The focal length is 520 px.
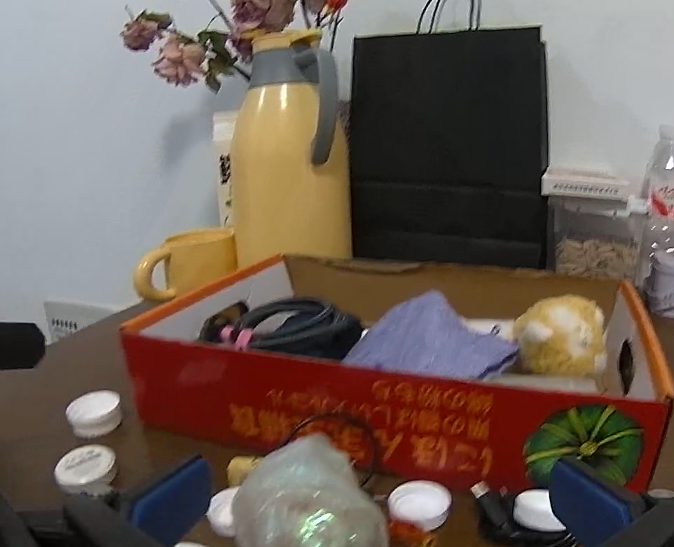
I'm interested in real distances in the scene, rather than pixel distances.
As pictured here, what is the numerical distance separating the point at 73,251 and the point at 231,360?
3.504 feet

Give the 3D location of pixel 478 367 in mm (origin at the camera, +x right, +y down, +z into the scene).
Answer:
(81, 53, 286)

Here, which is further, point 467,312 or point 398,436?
point 467,312

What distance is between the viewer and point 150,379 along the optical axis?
32.2 centimetres

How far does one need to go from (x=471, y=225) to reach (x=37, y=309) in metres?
1.242

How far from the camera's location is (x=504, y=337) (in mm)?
323

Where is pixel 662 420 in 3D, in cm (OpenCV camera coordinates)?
(14.9, 6.4, 19.8)

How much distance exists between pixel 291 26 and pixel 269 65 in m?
0.112

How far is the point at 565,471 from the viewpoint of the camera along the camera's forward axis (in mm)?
112

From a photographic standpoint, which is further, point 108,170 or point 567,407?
point 108,170

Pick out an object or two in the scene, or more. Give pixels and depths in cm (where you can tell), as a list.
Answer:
- coiled black cable [305, 321]
- red cardboard box [403, 427]: 25.4 cm
- crumpled plastic bag [312, 522]
- yellow plush toy [564, 331]: 28.1 cm
- folded purple cloth [431, 335]: 31.8 cm

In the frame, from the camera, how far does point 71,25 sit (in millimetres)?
1015

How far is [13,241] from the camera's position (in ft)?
4.269

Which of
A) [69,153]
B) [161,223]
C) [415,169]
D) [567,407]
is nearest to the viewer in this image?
[567,407]

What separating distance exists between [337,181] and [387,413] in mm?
373

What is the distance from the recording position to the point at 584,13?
1.938 ft

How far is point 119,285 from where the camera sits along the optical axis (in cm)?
111.3

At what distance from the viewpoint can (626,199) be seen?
49.6cm
